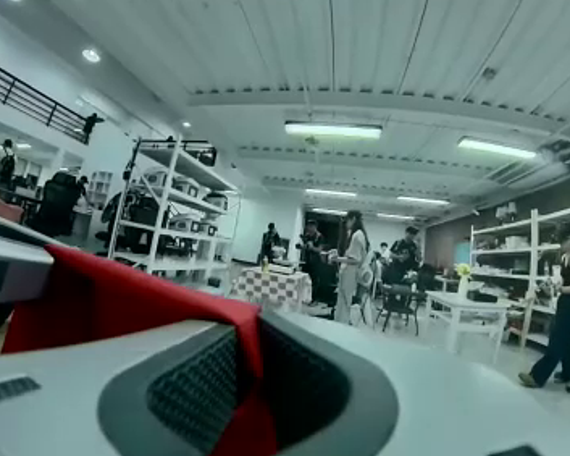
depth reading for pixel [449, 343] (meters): 2.0
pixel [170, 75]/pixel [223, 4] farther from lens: pixel [170, 75]
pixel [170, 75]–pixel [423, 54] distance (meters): 3.0
